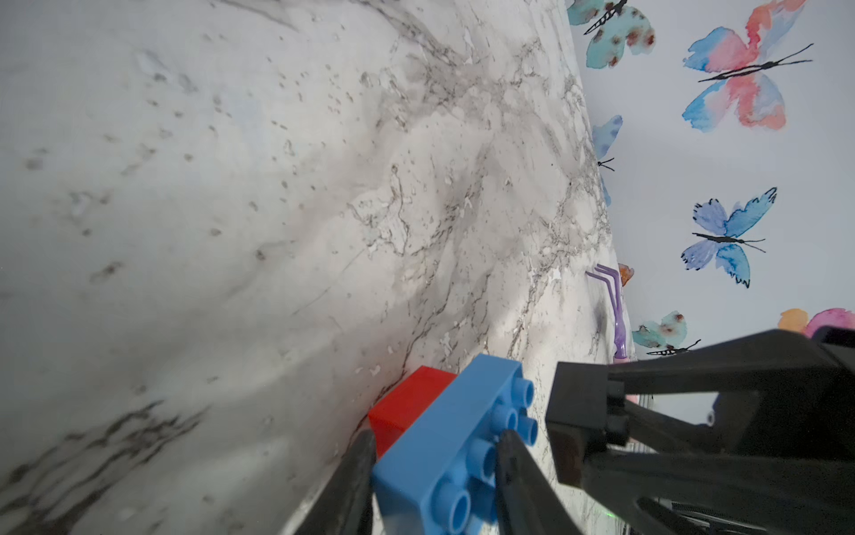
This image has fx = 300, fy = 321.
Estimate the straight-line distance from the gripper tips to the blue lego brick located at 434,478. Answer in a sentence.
From the fingertips, the distance to the blue lego brick located at 434,478 comes to 0.019 m.
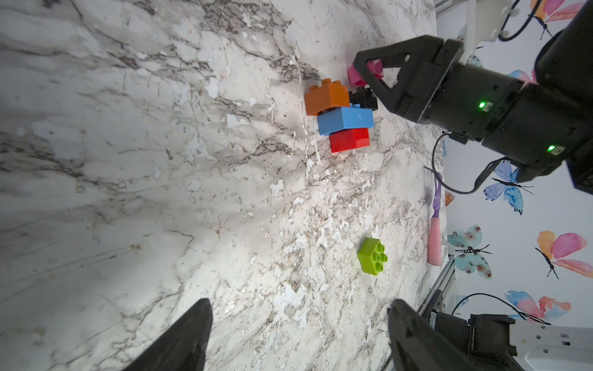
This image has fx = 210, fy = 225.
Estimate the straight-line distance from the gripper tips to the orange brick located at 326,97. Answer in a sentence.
From the fingertips, the distance to the orange brick located at 326,97 comes to 0.162 m.
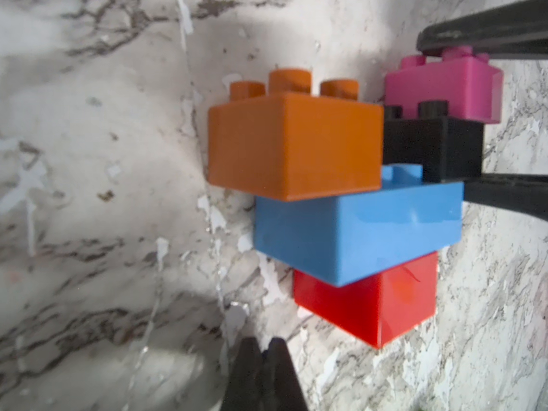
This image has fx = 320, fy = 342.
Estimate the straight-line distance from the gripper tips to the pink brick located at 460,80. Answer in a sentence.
From the fingertips, the distance to the pink brick located at 460,80 comes to 0.097 m.
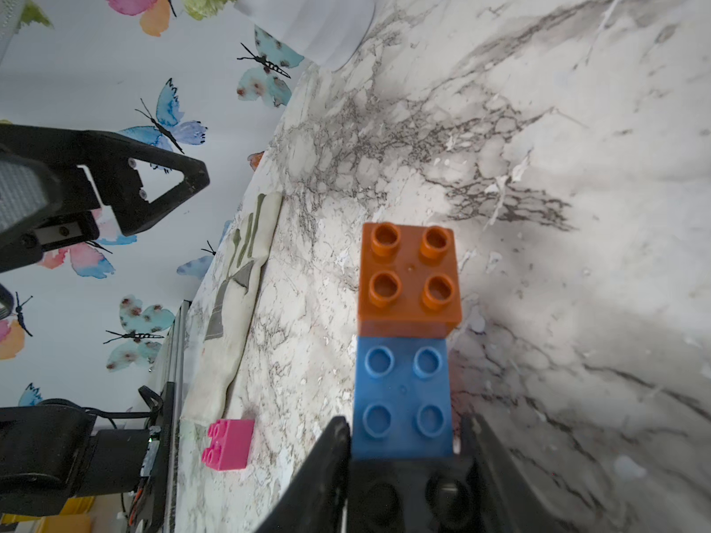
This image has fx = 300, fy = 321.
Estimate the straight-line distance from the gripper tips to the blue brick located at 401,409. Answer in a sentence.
From the fingertips, the distance to the blue brick located at 401,409 comes to 0.027 m.
